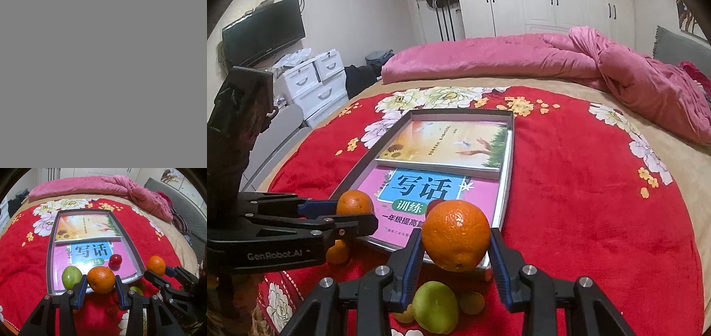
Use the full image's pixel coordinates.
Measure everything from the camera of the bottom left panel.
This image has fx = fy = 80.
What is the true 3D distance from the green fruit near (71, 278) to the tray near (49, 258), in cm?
8.1 cm

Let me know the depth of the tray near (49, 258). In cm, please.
15.6 cm

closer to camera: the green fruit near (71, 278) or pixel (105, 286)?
pixel (105, 286)

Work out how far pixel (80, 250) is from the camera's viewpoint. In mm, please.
208 mm

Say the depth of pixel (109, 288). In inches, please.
4.0 in

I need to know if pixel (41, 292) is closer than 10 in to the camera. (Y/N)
Y

